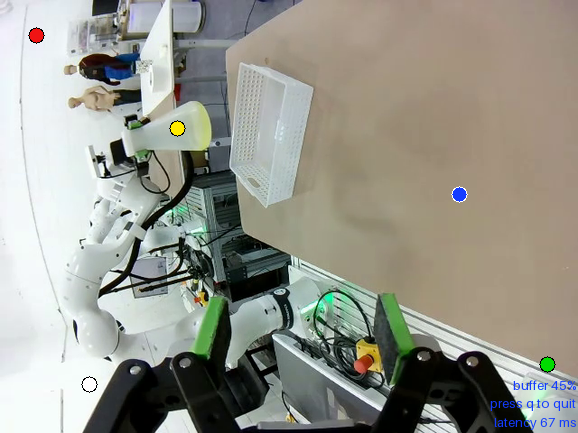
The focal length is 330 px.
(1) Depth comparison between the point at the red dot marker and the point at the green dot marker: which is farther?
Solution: the point at the red dot marker
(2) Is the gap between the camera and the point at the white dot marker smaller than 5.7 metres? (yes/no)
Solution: Yes.
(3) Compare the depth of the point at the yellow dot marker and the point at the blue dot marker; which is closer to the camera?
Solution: It's the point at the blue dot marker.
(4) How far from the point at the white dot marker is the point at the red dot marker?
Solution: Approximately 4.62 metres.
